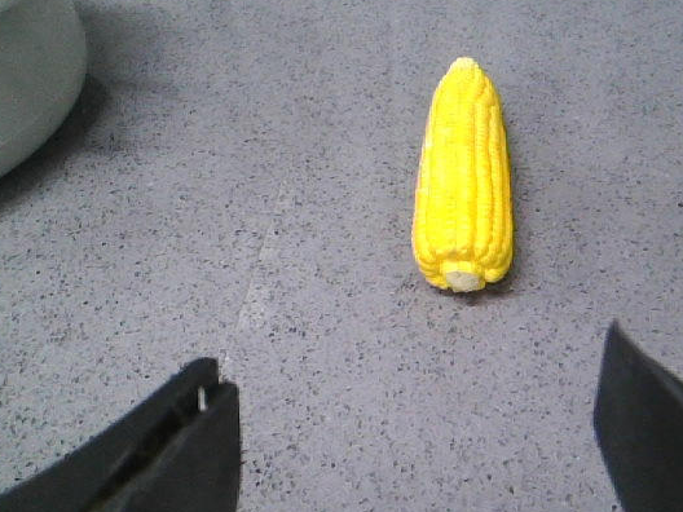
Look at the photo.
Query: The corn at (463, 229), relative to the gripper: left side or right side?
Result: Right.
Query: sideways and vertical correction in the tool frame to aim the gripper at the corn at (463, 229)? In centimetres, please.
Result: Right by 2.6 cm; down by 3.9 cm.
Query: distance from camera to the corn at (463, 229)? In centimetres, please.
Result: 30.6 cm.
